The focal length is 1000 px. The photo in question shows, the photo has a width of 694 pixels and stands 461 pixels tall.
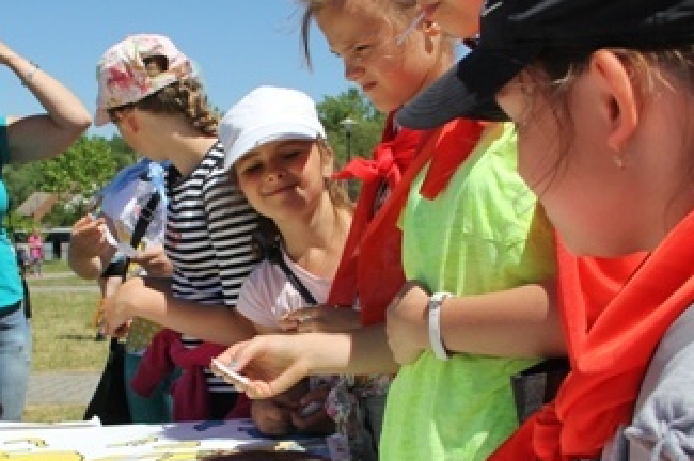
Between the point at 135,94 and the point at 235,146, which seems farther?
the point at 135,94

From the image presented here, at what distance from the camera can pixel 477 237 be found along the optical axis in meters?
1.50

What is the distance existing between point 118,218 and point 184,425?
0.99 metres

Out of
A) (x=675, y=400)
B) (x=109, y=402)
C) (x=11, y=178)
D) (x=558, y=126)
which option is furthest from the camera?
(x=11, y=178)

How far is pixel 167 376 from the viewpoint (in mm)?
3006

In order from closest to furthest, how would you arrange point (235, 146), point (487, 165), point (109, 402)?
point (487, 165), point (235, 146), point (109, 402)

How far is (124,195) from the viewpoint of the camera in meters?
3.24

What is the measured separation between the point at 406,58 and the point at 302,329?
0.56m

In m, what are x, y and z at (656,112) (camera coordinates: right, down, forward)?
(0.25, -0.10, 0.86)

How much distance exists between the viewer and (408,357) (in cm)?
158

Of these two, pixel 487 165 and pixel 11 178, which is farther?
pixel 11 178

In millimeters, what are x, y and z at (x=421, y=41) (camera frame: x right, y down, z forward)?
(141, -359, 1970)

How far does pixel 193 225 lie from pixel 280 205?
0.48 m

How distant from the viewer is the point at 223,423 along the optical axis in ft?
7.97

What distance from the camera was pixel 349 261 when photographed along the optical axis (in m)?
1.96

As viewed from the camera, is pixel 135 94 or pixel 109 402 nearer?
pixel 135 94

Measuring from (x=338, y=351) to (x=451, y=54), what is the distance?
69cm

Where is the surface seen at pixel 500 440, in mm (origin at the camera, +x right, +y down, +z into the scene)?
(228, 313, 1493)

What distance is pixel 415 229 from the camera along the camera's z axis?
163 centimetres

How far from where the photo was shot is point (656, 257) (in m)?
0.83

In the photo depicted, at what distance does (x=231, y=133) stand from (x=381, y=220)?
0.53 m

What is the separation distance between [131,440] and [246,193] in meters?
0.64

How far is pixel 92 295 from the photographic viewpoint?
19.9 meters
